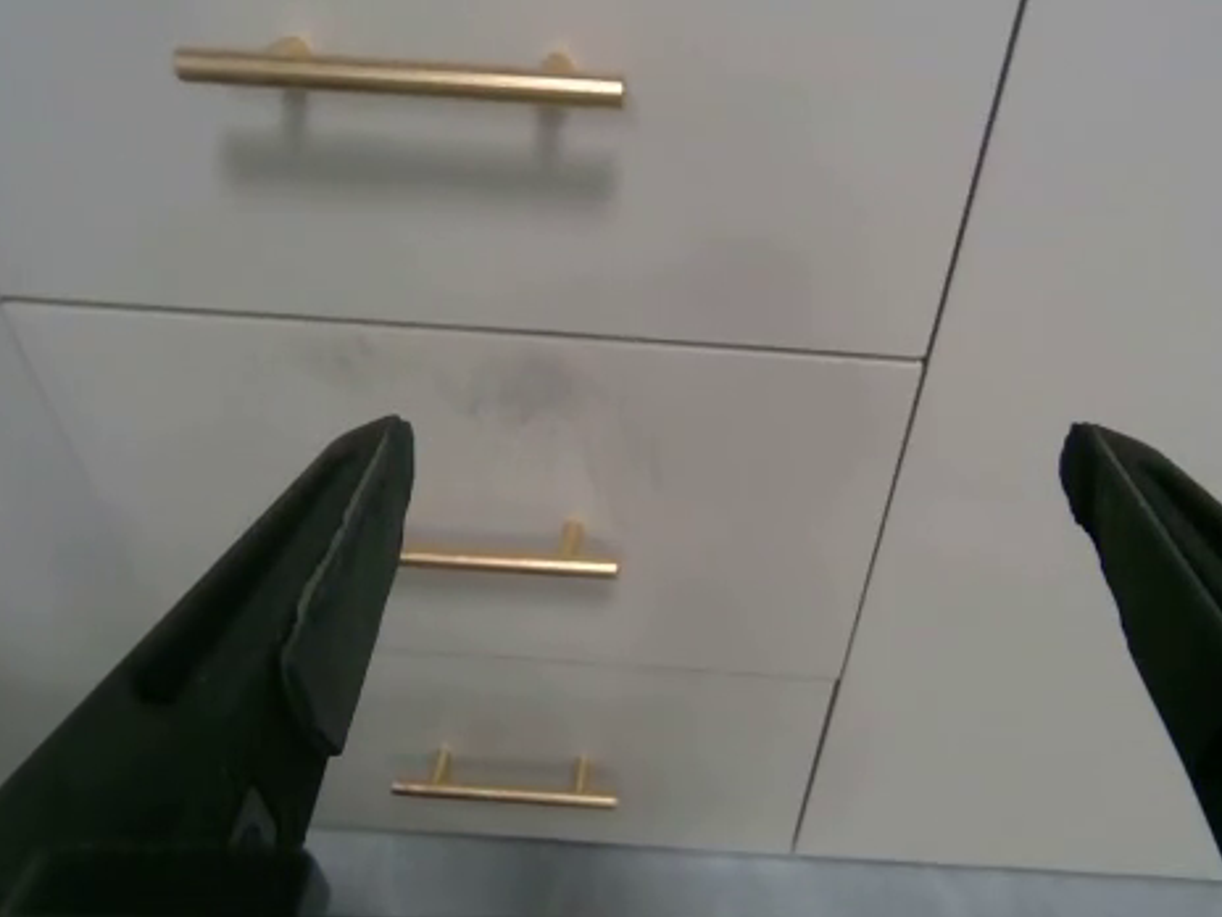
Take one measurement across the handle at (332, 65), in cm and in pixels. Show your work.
Physical span ≈ 13.9 cm
Edges: (174, 55), (621, 84)
Apparent span = √((621 - 174)² + (84 - 55)²) = 448 px
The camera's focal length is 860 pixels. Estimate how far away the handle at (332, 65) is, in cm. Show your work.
Distance = focal length · physical span / apparent span = 860 · 13.9 / 448 = 26.7 cm
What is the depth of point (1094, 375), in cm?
36.7
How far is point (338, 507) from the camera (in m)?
0.11
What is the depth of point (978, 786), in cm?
62.5
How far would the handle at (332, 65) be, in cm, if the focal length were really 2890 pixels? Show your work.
Distance = focal length · physical span / apparent span = 2890 · 13.9 / 448 = 89.7 cm
